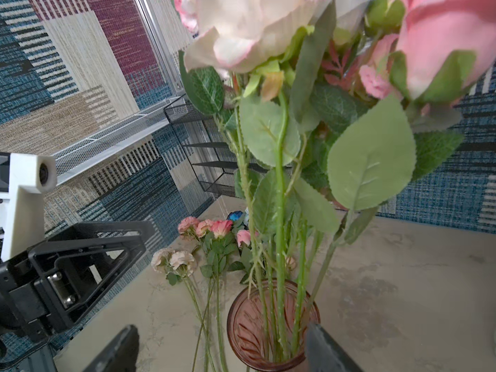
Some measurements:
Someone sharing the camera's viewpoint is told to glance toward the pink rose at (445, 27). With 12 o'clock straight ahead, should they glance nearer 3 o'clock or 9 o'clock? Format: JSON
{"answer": "3 o'clock"}
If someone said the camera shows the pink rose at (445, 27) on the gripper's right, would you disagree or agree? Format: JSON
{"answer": "agree"}
